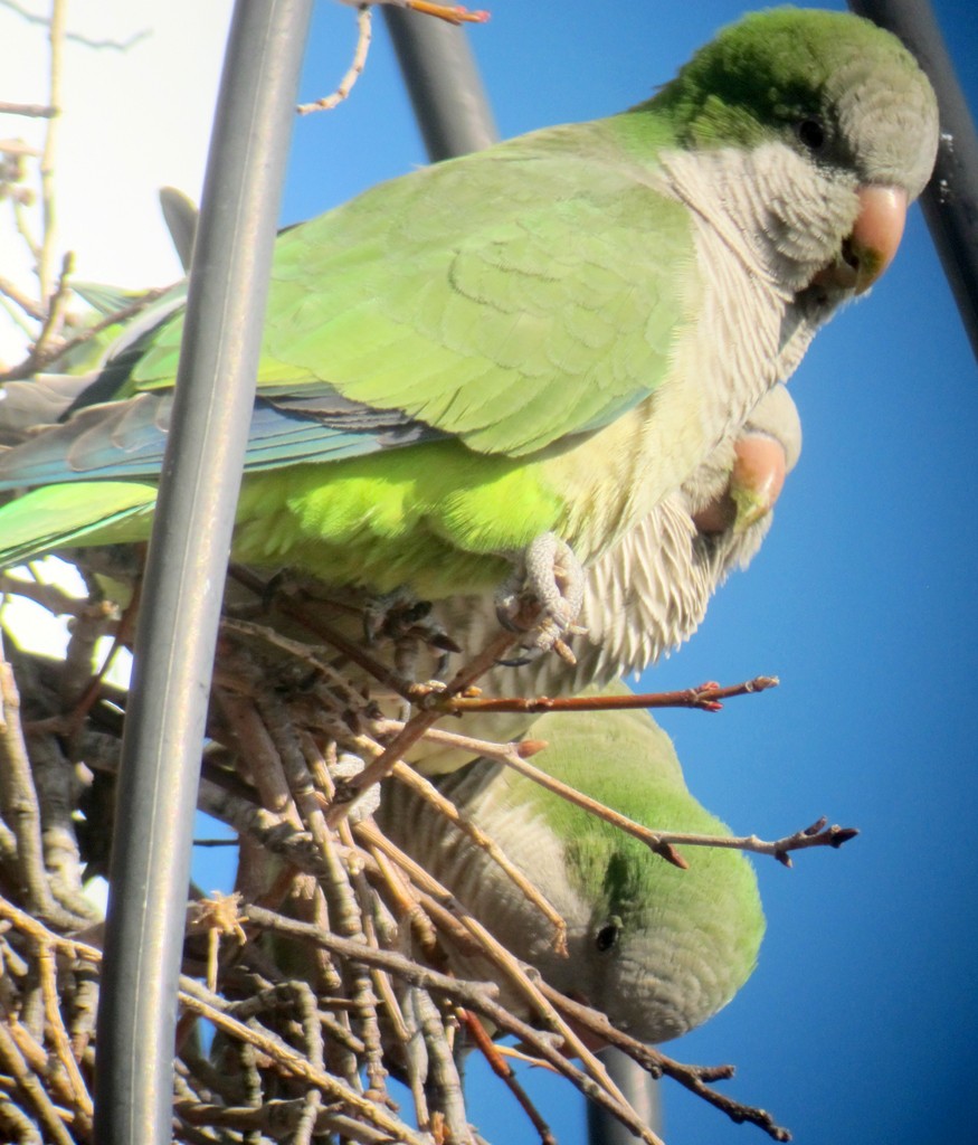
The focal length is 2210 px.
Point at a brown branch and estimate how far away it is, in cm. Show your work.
Position in the image: (611, 703)
Edge pixels: (439, 707), (777, 685)
Apparent span = sqrt((777 - 439)**2 + (707 - 685)**2) = 339 px
Real span ~ 5.1 cm
Distance from the camera = focal length * real span / apparent span = 2210 * 5.1 / 339 = 33.2 cm
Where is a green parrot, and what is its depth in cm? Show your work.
Position in the image: (623, 584)
Edge pixels: (410, 753), (798, 454)
Apparent span = sqrt((798 - 410)**2 + (753 - 454)**2) = 490 px
Real span ~ 10.1 cm
Distance from the camera = focal length * real span / apparent span = 2210 * 10.1 / 490 = 45.6 cm
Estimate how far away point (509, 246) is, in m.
0.399
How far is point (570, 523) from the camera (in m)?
0.388
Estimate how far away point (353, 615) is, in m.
0.407
